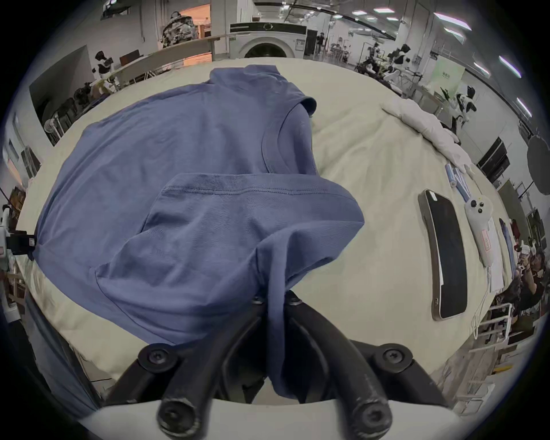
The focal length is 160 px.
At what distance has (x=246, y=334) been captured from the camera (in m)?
0.07

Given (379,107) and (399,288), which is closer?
(399,288)

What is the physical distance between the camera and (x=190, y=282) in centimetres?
10.4

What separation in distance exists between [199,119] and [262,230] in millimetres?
222

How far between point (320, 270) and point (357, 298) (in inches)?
1.55

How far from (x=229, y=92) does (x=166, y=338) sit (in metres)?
0.40

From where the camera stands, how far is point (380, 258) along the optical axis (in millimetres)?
126

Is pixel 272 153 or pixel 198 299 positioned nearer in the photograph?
pixel 198 299

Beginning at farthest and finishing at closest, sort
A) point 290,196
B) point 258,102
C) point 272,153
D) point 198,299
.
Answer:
point 258,102 → point 272,153 → point 290,196 → point 198,299

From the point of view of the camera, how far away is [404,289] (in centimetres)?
11.2

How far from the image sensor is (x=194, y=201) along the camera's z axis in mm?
129

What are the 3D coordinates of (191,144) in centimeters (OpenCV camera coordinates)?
(-10.9, -9.9, 18.1)

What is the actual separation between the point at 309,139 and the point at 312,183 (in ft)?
0.25

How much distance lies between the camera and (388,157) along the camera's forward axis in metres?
0.19

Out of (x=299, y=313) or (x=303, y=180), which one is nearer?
(x=299, y=313)

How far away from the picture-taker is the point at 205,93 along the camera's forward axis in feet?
0.85

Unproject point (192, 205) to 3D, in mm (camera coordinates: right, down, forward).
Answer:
(-70, -13, 128)

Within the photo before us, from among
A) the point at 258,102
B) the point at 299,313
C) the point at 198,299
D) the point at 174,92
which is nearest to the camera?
the point at 299,313

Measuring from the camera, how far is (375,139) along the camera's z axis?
20.7 cm

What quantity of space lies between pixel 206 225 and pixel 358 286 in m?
0.13

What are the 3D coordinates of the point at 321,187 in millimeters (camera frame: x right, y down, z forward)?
(39, -27, 130)

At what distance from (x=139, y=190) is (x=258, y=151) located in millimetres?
146

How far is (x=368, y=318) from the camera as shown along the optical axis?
0.10 metres
